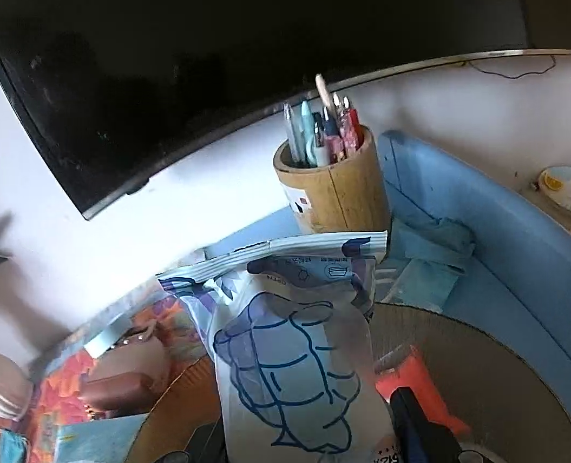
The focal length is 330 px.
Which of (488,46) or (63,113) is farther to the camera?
(488,46)

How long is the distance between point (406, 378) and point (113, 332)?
326 millimetres

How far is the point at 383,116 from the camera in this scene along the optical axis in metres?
0.430

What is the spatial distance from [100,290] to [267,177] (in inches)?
12.20

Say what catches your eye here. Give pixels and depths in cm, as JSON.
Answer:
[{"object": "dark wall screen", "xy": [261, 35], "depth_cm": 26.7}, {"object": "brown pouch", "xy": [120, 387], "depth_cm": 26.3}, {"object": "bowl", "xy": [505, 376], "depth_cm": 13.8}, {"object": "wooden pen holder", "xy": [334, 181], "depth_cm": 27.0}]

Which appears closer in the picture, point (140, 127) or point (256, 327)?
point (256, 327)

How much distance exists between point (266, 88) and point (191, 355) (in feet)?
0.856

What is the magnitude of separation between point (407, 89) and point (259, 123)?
0.206m

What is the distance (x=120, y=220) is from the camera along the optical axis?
0.432m

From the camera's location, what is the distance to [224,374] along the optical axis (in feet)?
0.307

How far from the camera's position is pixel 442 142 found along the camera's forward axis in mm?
469

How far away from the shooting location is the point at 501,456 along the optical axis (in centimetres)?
11.8

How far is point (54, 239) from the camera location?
16.12 inches

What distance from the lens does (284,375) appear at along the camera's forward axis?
0.089 metres

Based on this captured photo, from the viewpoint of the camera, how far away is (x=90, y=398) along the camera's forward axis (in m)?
0.273

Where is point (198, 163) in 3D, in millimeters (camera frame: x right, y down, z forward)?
(-112, -92, 421)

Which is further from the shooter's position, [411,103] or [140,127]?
[411,103]

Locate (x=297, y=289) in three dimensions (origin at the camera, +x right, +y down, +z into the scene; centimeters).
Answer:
(0.4, 2.0, 11.1)
